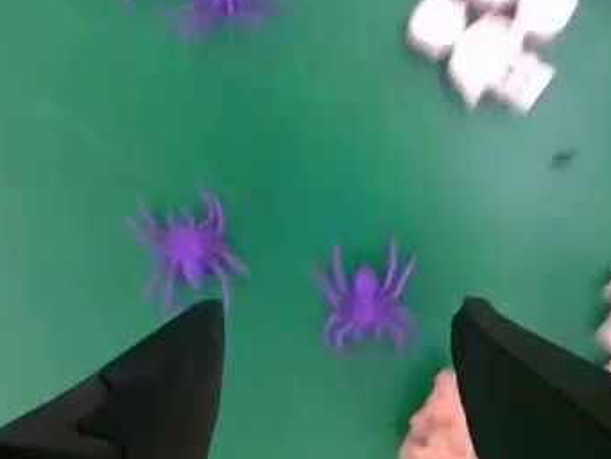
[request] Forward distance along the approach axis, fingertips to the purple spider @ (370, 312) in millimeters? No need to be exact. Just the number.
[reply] 41
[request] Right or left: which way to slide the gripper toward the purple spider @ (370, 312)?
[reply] right
